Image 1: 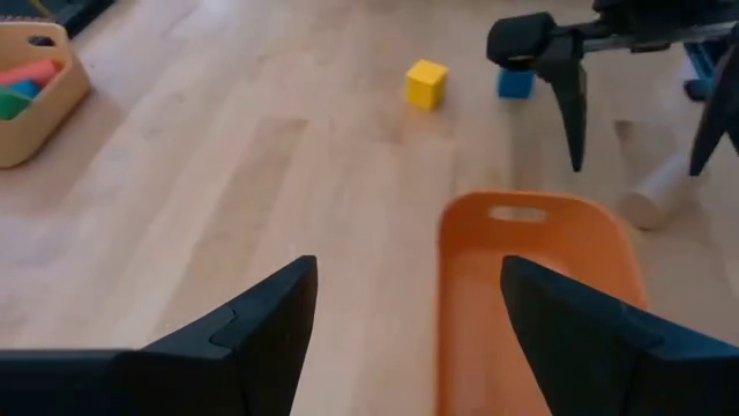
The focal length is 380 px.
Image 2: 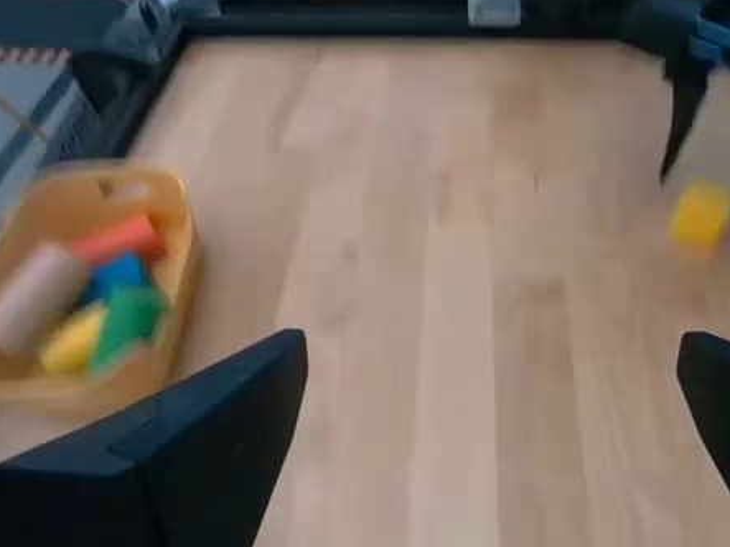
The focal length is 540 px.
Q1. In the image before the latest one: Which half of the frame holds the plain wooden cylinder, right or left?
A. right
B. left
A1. A.

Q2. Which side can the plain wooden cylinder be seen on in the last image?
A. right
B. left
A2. B.

